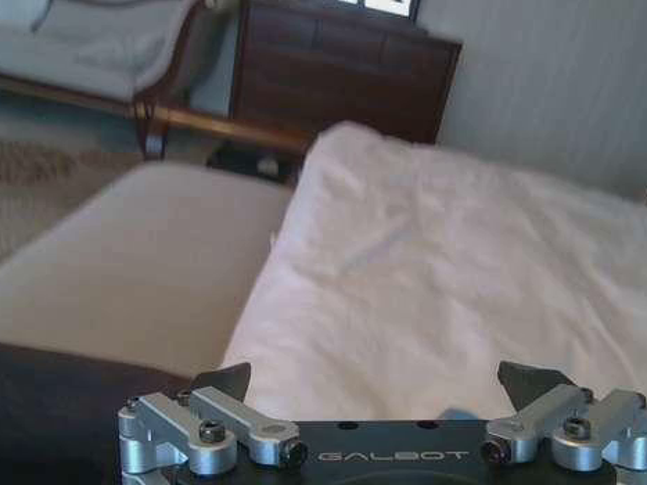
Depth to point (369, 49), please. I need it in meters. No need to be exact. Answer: Approximately 2.85 m.
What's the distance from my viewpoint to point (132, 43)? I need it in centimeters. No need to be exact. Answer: Approximately 278 cm.
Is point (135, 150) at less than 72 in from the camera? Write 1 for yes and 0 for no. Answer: 0
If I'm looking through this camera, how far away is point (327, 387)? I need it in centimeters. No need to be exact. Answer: Approximately 51 cm.
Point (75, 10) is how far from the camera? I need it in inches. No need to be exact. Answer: Approximately 126 in.
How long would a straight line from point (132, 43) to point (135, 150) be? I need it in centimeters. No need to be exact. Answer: Approximately 53 cm.
